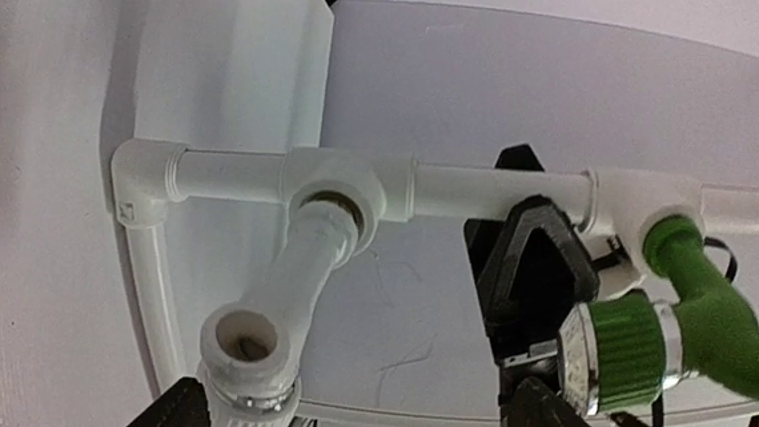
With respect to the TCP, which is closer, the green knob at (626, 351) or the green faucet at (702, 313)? the green knob
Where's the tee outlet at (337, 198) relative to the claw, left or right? left
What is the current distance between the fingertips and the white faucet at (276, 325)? 36 mm
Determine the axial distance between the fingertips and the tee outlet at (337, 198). 98 mm
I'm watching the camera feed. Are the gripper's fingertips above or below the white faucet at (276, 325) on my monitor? below
